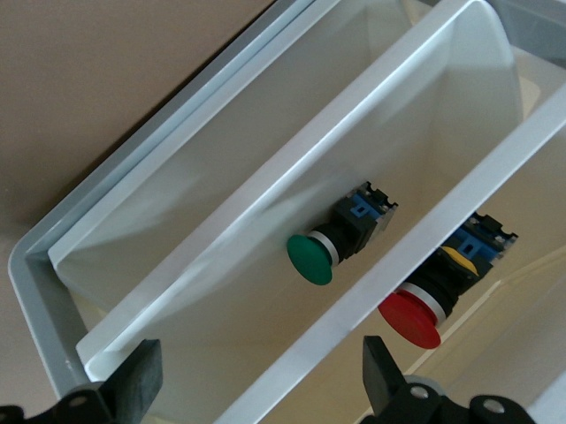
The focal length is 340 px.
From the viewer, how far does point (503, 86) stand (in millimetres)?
190

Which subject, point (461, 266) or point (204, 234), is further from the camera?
point (461, 266)

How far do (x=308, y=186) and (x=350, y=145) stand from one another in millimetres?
35

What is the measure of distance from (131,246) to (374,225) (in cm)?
15.6

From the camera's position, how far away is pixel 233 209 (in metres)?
0.162

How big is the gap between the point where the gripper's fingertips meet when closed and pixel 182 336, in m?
0.076

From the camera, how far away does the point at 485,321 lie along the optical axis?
32.4 centimetres

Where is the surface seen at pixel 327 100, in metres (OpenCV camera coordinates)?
(0.028, -0.078, 0.230)

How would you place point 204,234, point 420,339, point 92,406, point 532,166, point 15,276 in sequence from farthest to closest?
point 532,166, point 420,339, point 15,276, point 204,234, point 92,406

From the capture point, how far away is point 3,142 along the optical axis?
0.523 ft

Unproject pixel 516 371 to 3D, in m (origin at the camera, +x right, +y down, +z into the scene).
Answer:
(0.161, 0.109, 0.237)

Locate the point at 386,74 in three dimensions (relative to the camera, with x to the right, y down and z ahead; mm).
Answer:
(48, -68, 163)

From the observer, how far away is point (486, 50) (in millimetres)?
178

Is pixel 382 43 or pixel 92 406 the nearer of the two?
pixel 92 406

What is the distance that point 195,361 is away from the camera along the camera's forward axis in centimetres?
23.2

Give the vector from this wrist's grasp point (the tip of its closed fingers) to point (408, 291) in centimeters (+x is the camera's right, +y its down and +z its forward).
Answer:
(8.1, -1.9, 3.2)

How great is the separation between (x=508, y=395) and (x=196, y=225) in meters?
0.237

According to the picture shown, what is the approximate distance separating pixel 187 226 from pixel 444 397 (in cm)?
17.3

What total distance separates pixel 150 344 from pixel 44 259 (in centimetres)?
10.3

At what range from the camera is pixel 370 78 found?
0.539 ft

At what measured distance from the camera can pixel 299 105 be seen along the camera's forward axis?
22.4cm

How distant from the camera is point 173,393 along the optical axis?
0.202 meters

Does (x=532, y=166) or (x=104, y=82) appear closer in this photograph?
(x=104, y=82)

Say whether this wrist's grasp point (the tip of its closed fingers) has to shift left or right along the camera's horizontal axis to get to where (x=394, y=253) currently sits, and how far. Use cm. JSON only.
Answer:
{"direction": "right", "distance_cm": 5.7}

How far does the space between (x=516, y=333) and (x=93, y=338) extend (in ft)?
0.973

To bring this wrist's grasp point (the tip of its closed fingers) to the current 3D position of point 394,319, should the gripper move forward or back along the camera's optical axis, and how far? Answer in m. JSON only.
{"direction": "forward", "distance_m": 0.056}

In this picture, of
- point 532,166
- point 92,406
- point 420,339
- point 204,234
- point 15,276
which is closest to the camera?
point 92,406
